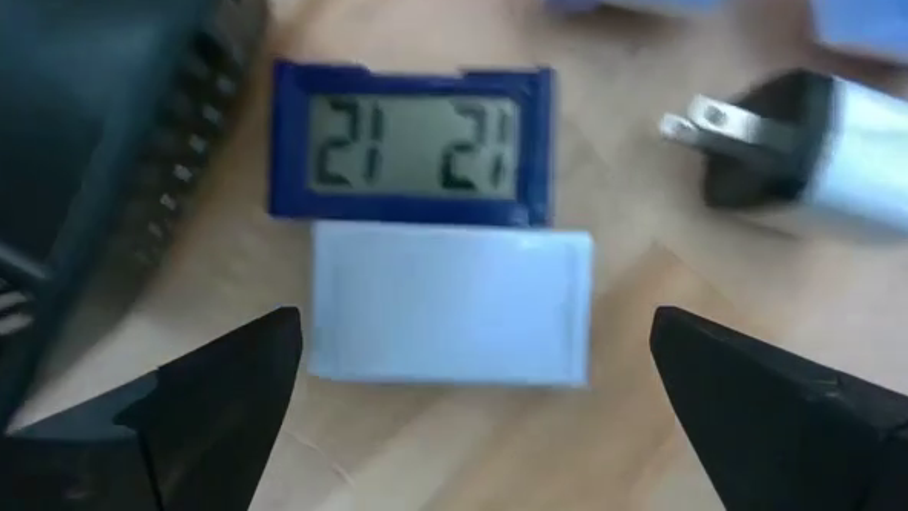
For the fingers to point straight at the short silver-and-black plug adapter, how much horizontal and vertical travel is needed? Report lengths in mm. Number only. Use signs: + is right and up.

[62, 40]

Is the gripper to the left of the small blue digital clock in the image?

no

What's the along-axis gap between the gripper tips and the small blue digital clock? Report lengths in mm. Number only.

11

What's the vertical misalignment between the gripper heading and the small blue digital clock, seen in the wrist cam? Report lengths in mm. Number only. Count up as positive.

37

